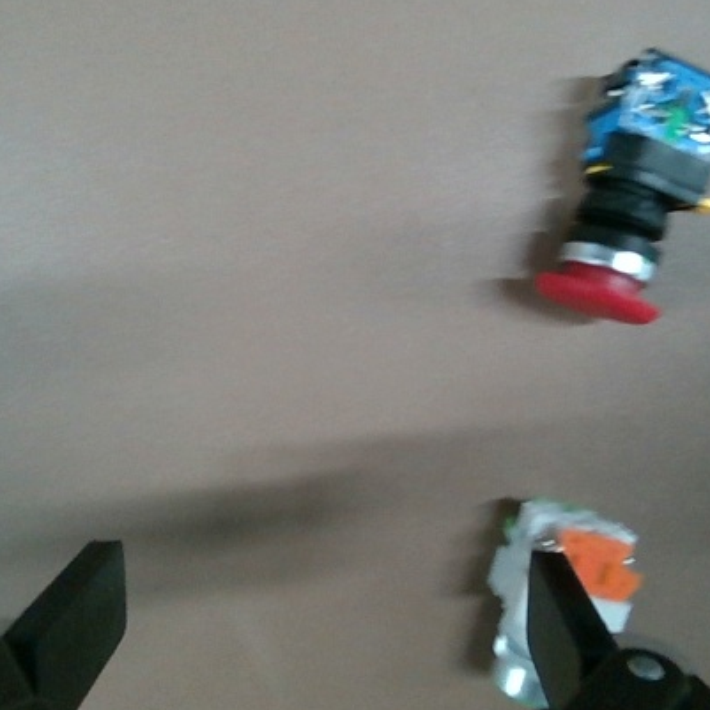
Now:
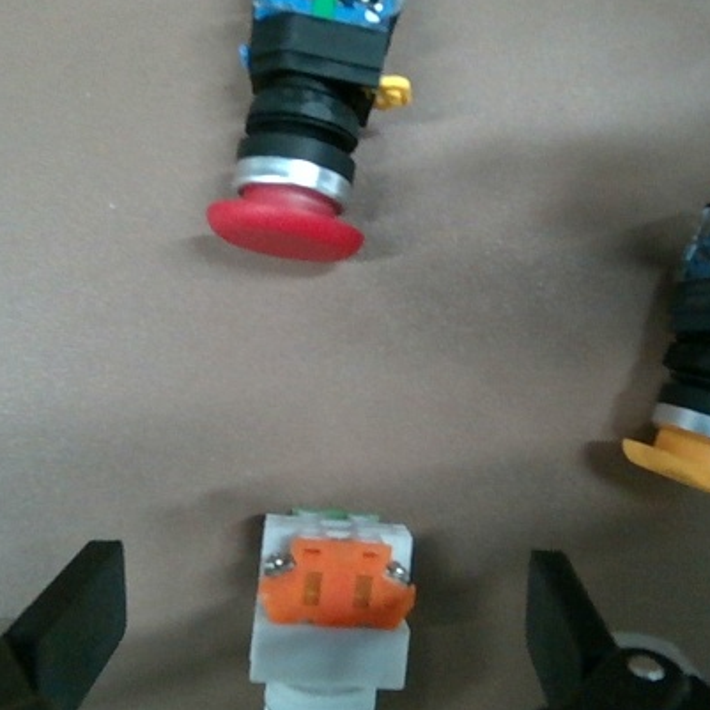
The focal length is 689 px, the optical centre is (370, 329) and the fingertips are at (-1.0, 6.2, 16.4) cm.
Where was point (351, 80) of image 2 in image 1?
[677, 197]
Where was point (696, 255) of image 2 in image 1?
out of view
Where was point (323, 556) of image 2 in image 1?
[581, 544]
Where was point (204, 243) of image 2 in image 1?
[507, 285]
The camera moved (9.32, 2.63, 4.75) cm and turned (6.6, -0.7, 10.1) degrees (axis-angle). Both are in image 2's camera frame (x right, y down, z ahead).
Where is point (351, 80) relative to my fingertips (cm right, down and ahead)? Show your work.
In image 1: (677, 197)
Lens distortion: small
With the camera's turn undone = (677, 197) rotated by (-6.6, 0.7, -10.1) degrees = (660, 226)
Parallax in x = 660 - 351 = 309 px
Pixels from centre = 660 - 370 = 290 px
Depth = (focal length · move right - pixels from centre · move ahead) / parallax = (689 · 9.32 - 290 · 4.75) / 309 = (6421.48 - 1377.5) / 309 = 5043.98 / 309 = 16.3 cm
Right of the camera = (x - centre x) · depth / focal length = (351 - 370) · 16.3 / 689 = -0.4 cm
Down from the camera = (y - centre y) · depth / focal length = (80 - 329) · 16.3 / 689 = -5.9 cm
From the fingertips = (right, down, depth) - fingertips = (-0.4, -5.9, 16.3) - (-1.0, 6.2, 16.4) = (0.6, -12.1, -0.1) cm
If I closed now, would that point be between the fingertips? no
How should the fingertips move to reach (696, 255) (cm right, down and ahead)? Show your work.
In image 1: out of view, so can't triangulate
Estimated depth ≈ 19.3 cm
Right of the camera = (x - centre x) · depth / focal length = (696 - 370) · 19.3 / 689 = 9.1 cm
Down from the camera = (y - centre y) · depth / focal length = (255 - 329) · 19.3 / 689 = -2.1 cm
From the fingertips = (right, down, depth) - fingertips = (9.1, -2.1, 19.3) - (-1.0, 6.2, 16.4) = (10.1, -8.3, 2.9) cm
If I closed now, would that point be between the fingertips? no
